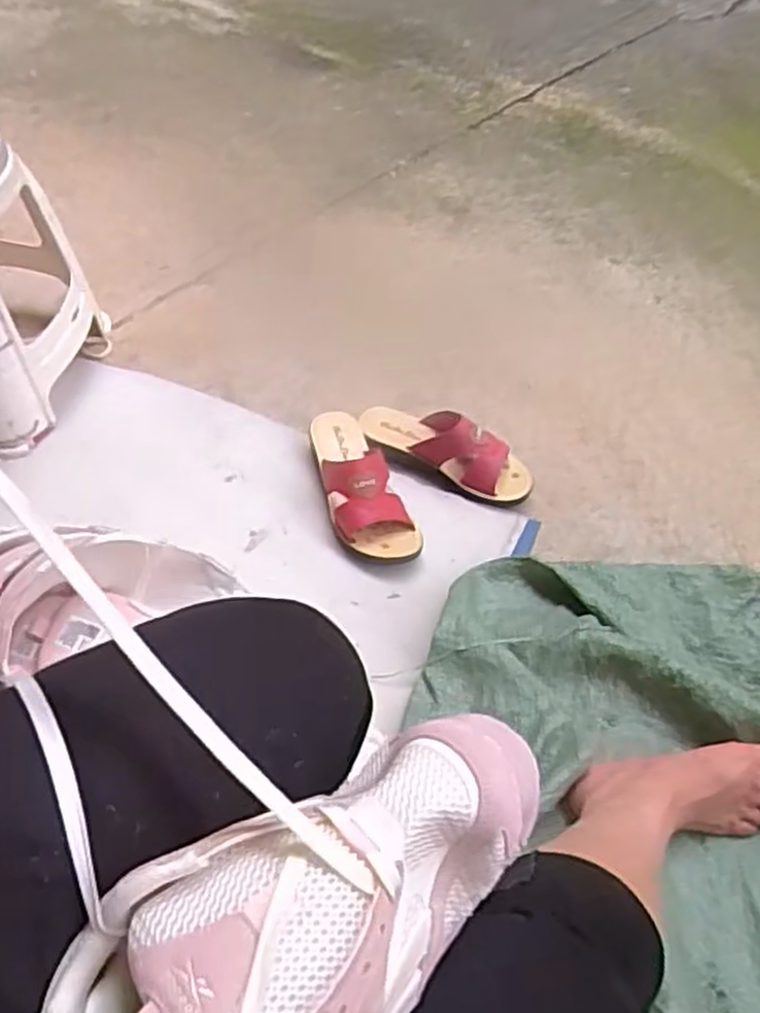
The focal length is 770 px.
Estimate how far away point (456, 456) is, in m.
0.921
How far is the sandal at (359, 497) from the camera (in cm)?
90.7
